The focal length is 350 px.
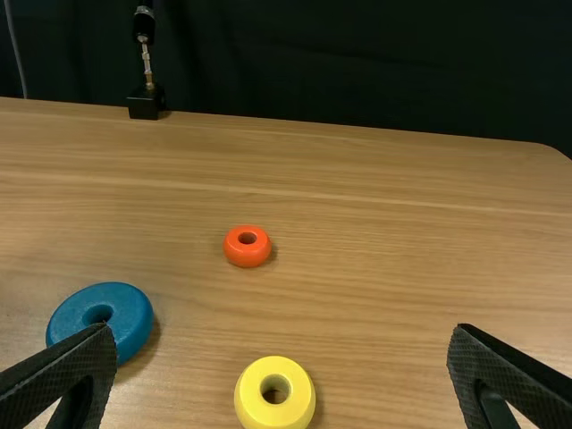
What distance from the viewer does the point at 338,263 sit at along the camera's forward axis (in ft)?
1.08

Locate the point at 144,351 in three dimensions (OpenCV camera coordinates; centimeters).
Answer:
(-9.5, 9.5, 24.2)

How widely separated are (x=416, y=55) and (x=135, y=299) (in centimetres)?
62.6

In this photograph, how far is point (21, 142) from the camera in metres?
0.47

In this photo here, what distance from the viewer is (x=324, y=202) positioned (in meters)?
0.41

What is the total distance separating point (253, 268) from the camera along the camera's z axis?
315 mm

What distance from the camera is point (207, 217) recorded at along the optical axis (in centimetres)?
37.1

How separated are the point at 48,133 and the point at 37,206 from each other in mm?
194

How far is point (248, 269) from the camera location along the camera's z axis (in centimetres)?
31.4

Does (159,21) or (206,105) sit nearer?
(159,21)

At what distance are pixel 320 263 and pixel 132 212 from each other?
205 mm

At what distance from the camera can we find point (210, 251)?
0.33 metres

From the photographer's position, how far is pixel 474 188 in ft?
1.53

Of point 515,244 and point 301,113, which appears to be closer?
point 515,244

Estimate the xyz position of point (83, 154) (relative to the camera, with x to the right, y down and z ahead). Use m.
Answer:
(-0.263, -0.083, 0.461)

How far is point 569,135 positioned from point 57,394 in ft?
2.90
